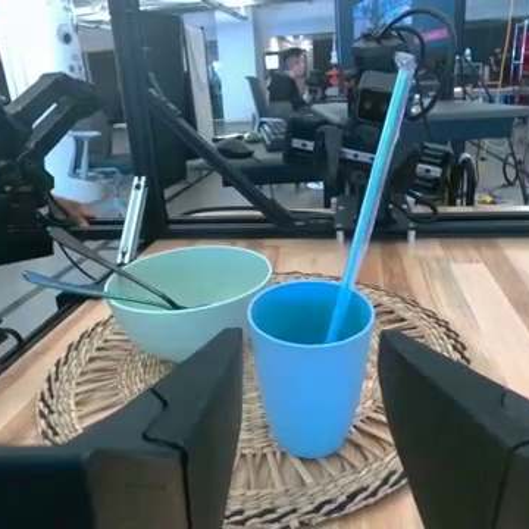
The off-center distance of the straw at <351, 269> from the gripper centerline is 4.1 centimetres to the right.
The gripper's remaining advance to be level with the cup at <310, 369> is 13.9 centimetres.
In the camera picture, the vertical way to aim at the cup at <310, 369> is down.
Depth-wise, along the approach, the straw at <351, 269> lies in front of the fingers by 17.7 centimetres.
